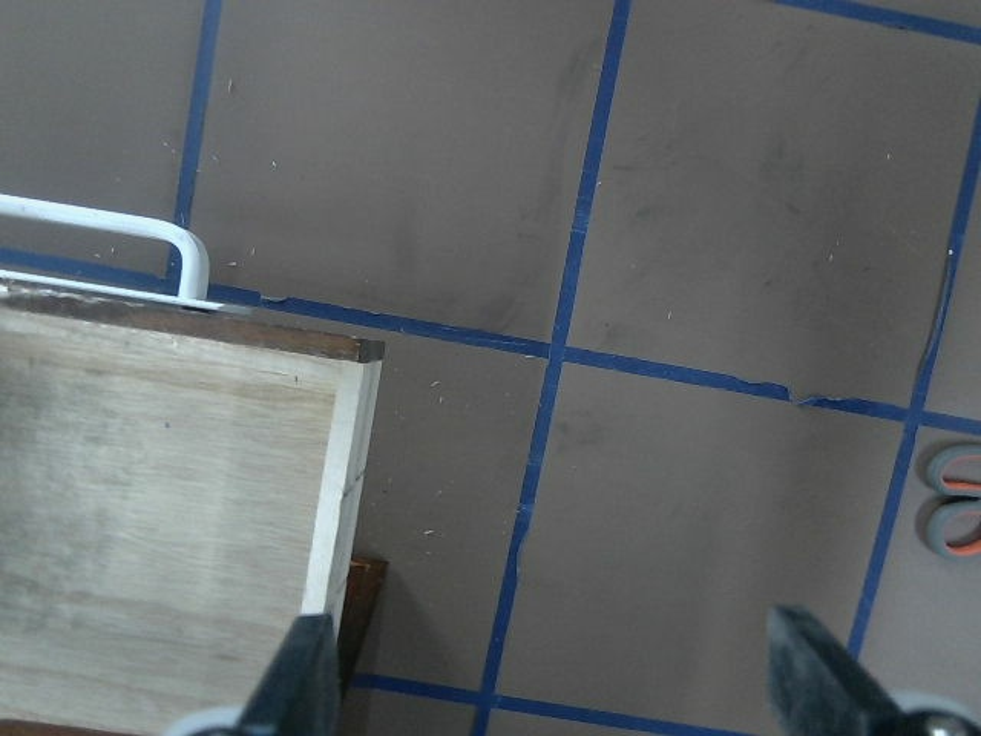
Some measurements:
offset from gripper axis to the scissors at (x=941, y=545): Right 283 millimeters, then down 90 millimeters.
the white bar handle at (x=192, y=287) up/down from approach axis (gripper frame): Up 78 millimeters.
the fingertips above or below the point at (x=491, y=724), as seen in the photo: Above.
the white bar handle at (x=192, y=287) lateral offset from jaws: Left 137 millimeters.
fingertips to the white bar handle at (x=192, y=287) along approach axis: 140 millimeters.
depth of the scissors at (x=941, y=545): 471 millimeters.
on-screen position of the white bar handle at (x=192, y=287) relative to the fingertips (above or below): Above.
